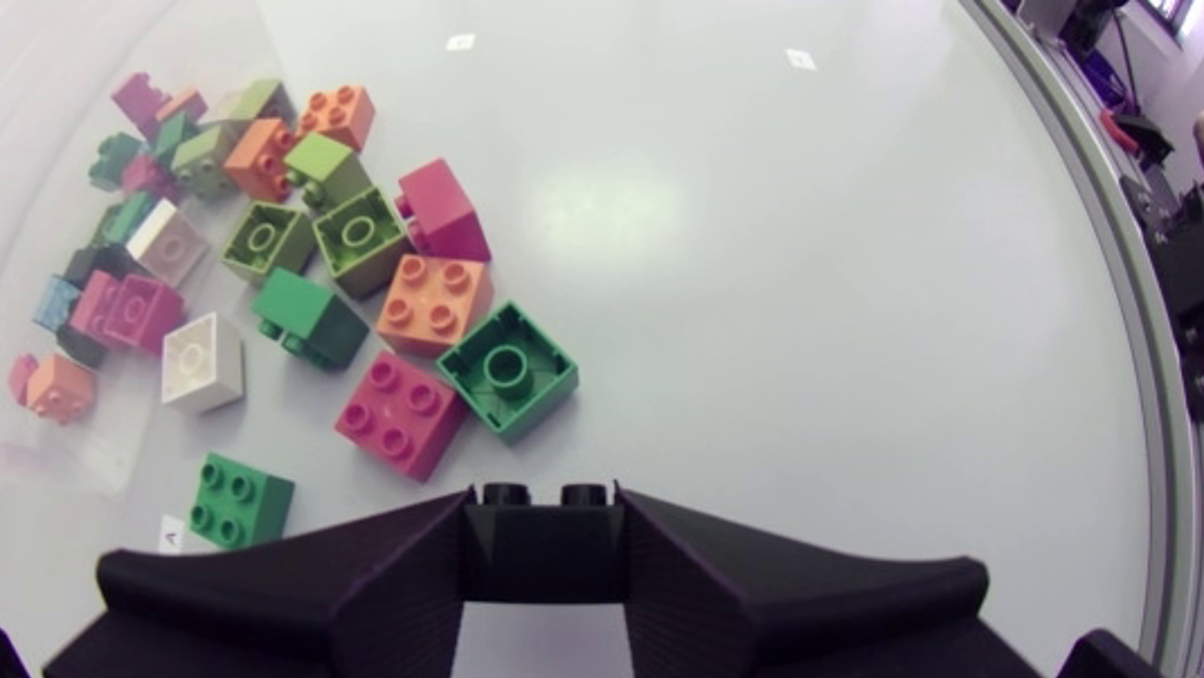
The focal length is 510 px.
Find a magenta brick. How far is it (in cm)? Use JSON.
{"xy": [401, 417], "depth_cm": 15.6}
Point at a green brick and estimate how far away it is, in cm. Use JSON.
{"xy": [241, 501], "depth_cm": 15.0}
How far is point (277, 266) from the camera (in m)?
0.185
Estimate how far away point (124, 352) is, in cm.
16.6
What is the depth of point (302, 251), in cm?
19.6
